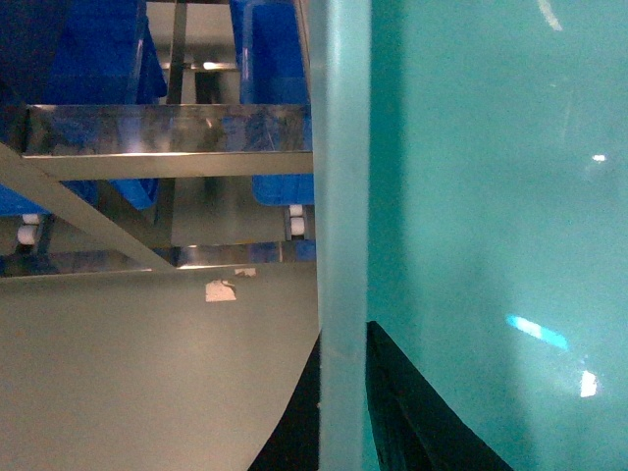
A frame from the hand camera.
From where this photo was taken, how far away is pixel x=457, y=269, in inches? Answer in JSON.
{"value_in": 5.5}
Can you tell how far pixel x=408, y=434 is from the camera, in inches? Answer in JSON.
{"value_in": 2.7}
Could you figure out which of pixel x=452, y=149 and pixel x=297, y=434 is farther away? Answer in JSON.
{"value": "pixel x=452, y=149"}
